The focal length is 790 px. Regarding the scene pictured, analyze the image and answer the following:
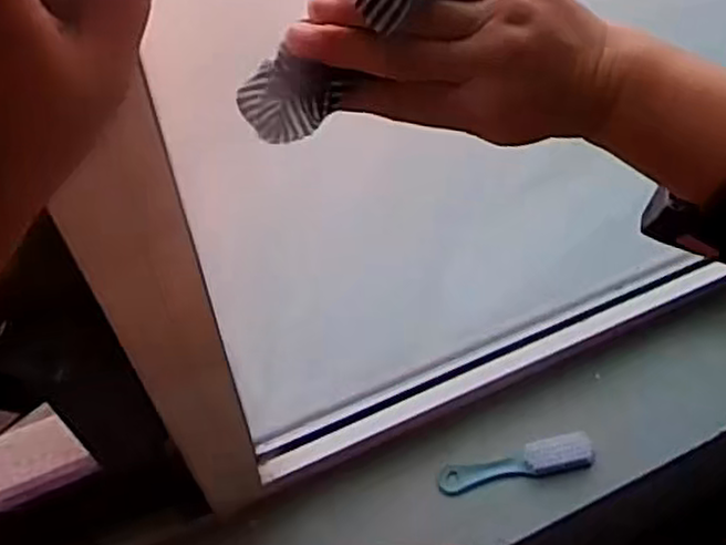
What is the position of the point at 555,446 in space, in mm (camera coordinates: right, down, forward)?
(191, 173, 778)

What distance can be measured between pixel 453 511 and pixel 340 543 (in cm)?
11.5

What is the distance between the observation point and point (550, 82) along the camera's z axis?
14.70 inches

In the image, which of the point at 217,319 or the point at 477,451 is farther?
the point at 477,451

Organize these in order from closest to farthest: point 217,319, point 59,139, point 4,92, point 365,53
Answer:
1. point 4,92
2. point 59,139
3. point 365,53
4. point 217,319

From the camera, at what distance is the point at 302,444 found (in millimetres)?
751

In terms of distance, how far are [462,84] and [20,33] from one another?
7.61 inches

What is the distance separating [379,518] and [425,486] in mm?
59

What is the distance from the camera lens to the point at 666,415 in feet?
2.765

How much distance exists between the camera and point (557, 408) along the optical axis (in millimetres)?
856

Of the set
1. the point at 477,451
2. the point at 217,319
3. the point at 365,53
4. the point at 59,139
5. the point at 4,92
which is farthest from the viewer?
the point at 477,451

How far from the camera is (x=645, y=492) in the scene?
779 mm

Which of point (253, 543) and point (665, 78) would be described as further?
point (253, 543)

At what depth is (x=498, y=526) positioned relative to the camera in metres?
0.779

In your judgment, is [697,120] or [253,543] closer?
[697,120]

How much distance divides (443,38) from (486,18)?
22 millimetres

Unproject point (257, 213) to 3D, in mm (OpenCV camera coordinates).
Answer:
(-96, -54, 729)

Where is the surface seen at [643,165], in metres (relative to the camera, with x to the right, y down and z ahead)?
(0.141, -0.054, 0.392)

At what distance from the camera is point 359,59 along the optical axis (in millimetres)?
352

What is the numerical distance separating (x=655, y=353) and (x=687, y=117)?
20.29 inches

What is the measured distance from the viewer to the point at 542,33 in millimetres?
361

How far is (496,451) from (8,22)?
2.330 feet

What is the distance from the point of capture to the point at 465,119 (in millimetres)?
373
